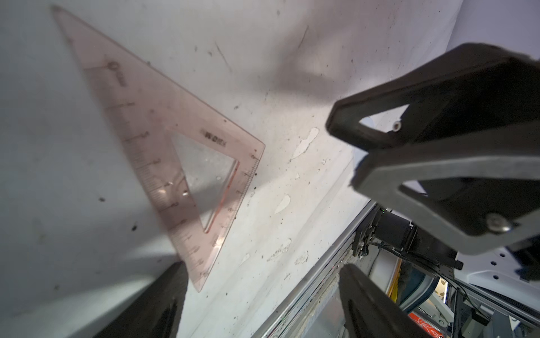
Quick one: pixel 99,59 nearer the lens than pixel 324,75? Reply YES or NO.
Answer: YES
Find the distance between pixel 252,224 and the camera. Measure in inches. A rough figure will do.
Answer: ~5 inches
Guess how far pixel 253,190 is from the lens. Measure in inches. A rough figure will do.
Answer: ~5 inches
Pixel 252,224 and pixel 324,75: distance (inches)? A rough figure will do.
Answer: ~4 inches
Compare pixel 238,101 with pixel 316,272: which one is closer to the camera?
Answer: pixel 238,101
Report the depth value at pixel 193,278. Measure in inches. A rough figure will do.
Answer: ~4 inches
